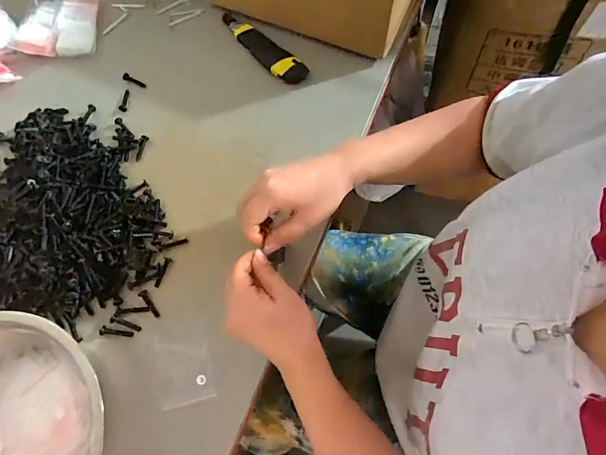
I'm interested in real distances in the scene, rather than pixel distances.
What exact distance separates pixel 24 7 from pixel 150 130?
1.918 feet

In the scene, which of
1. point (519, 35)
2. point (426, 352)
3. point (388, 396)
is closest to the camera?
point (426, 352)

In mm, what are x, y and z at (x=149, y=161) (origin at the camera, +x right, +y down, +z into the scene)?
(-215, -93, 522)

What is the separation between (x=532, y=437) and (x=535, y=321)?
7.7 cm

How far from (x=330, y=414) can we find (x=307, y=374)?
3.9 centimetres

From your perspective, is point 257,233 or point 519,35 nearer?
point 257,233

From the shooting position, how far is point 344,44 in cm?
53.9

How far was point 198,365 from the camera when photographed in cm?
42.5

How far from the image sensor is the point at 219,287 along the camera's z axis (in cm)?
45.1

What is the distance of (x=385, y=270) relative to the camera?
0.590m

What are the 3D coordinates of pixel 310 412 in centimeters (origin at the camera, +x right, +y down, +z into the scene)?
(0.7, 16.7, 33.8)

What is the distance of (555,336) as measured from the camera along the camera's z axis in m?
0.242

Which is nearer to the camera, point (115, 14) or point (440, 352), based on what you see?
point (440, 352)

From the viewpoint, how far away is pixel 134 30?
61.6 centimetres

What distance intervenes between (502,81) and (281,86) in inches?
17.56

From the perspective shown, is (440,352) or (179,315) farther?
(179,315)

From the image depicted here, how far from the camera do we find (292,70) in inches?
21.44

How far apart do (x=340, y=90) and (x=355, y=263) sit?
0.872 ft

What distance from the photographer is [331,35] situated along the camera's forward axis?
0.525 metres

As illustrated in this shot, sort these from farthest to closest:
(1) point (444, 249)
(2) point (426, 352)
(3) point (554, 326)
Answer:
(1) point (444, 249) → (2) point (426, 352) → (3) point (554, 326)

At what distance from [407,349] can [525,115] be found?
285 mm

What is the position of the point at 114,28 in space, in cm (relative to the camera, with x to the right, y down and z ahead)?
(-31.8, -33.7, 63.1)

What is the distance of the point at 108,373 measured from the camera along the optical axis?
0.422m
